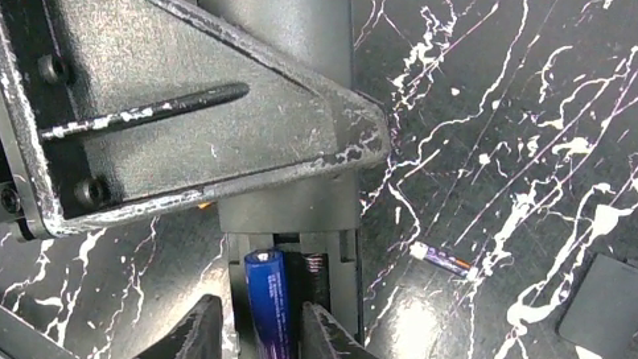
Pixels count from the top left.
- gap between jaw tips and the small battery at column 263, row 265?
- Around 2.2 centimeters.
